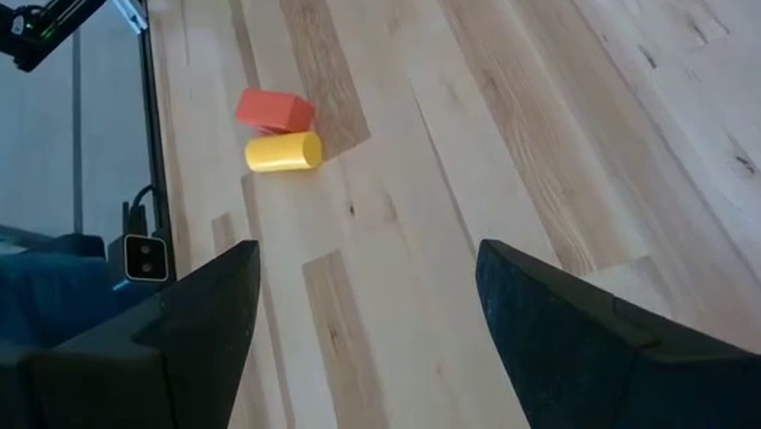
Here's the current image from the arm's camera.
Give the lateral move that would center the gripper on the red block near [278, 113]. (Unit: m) From here, 0.055 m left.
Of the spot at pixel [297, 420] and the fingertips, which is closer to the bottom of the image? The spot at pixel [297, 420] is nearer the bottom of the image than the fingertips.
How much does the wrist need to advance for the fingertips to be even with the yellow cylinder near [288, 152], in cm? About 25.2 cm.
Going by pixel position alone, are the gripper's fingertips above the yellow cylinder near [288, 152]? No.
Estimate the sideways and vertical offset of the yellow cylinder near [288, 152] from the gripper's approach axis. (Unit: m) Move 0.046 m left and 0.046 m down.
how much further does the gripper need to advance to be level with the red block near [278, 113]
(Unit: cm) Around 27.3 cm to go.
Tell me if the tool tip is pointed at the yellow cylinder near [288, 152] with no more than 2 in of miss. no
